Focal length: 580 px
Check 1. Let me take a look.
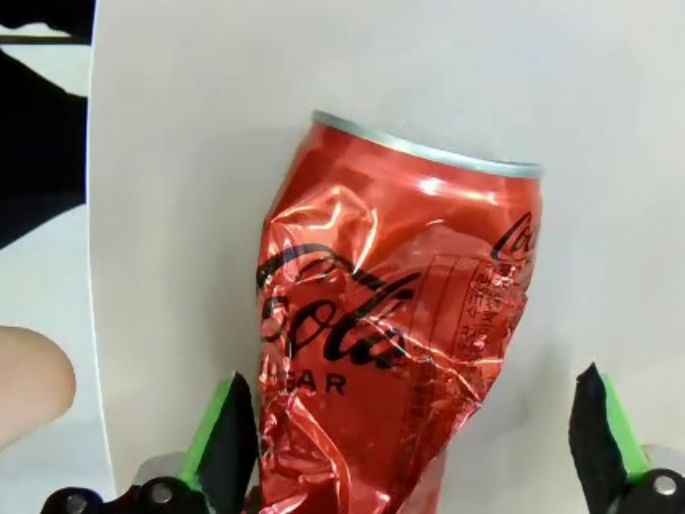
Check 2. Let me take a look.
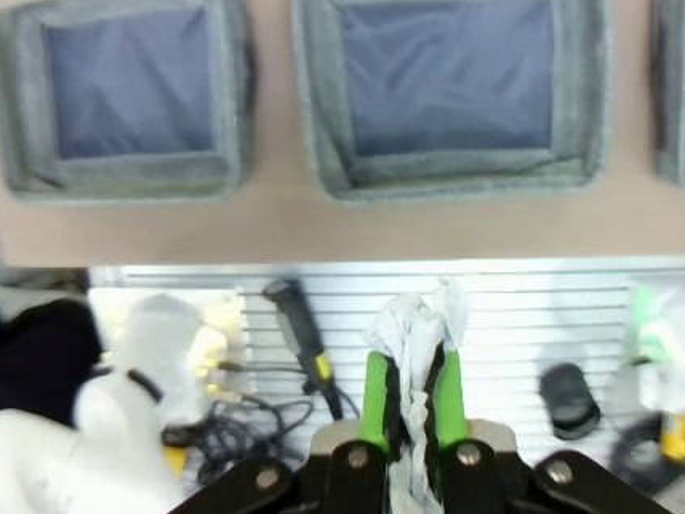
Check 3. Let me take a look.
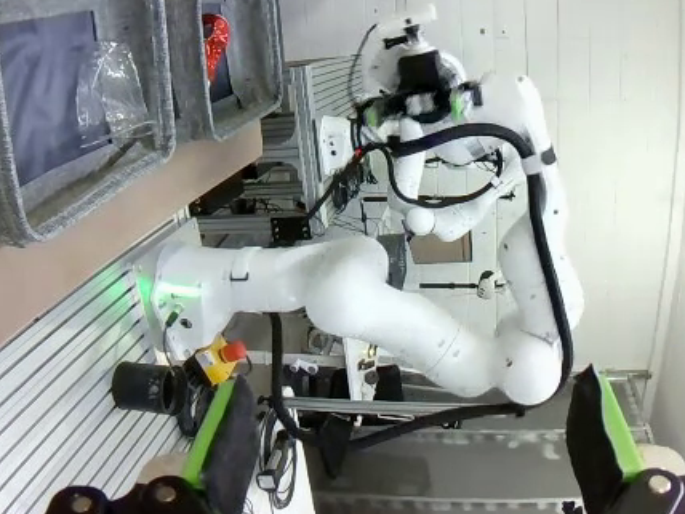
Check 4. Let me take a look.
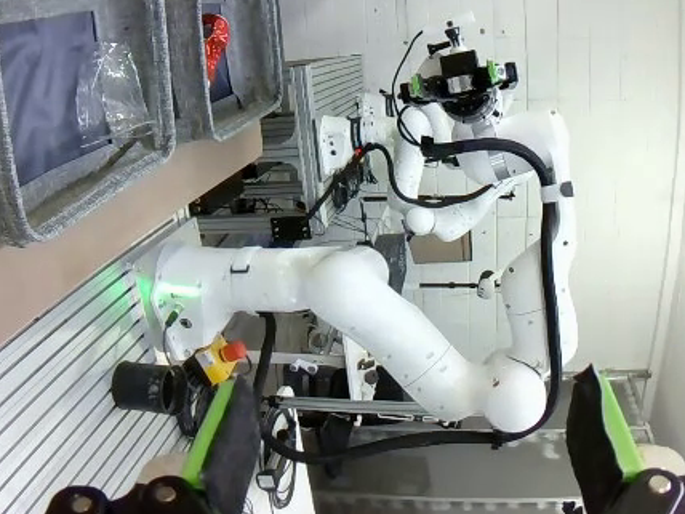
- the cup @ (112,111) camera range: 63 cm
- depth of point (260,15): 93 cm
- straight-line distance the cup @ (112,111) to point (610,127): 343 cm
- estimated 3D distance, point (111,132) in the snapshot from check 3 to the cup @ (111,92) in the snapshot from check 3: 5 cm
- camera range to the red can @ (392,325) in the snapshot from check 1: 11 cm
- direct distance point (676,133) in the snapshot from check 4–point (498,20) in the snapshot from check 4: 137 cm
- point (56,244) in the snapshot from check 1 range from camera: 105 cm
